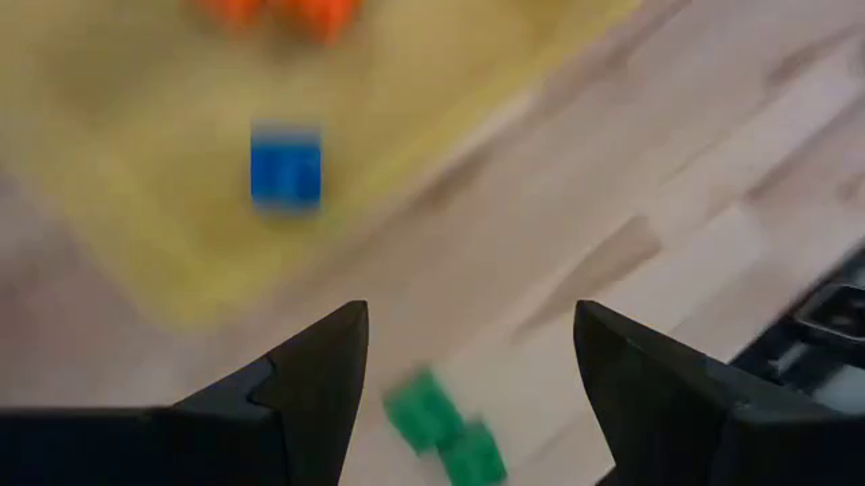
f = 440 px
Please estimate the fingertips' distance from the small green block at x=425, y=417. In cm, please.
17.1 cm
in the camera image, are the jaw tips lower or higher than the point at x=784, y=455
higher
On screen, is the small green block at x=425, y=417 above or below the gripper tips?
below
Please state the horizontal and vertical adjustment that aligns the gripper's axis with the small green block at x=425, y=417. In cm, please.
left: 1.6 cm, down: 12.8 cm
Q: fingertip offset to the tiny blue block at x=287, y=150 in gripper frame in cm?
left: 8.1 cm, up: 2.8 cm, forward: 11.4 cm
